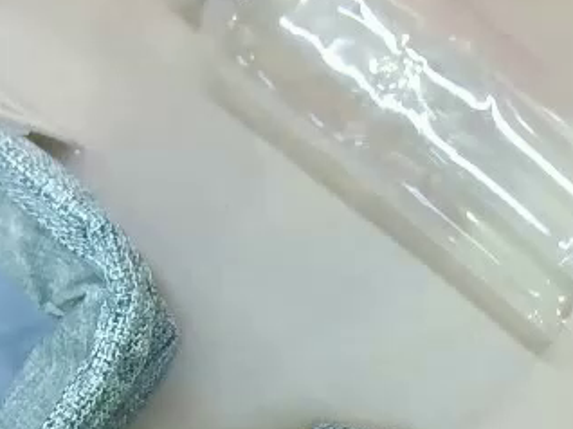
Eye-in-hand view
In the actual world, the spot at pixel (514, 280) is how far from the spot at pixel (229, 181)? Report lengths in centimetres. Return JSON. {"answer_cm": 13}
In the actual world, the spot at pixel (370, 283) is how far from the spot at pixel (489, 417)? Report lengths in centimetres. Return JSON. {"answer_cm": 8}
In the actual world, the spot at pixel (269, 345) is how far from the spot at pixel (463, 426)? Report lengths in centimetres. Return JSON. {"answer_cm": 9}
Looking at this photo, what's the depth of the spot at pixel (269, 345)? Report lengths in centimetres. Return JSON. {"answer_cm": 26}
How far away does the spot at pixel (229, 181) sit from the point where this was shot? Report lengths in centimetres. Return JSON. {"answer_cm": 27}
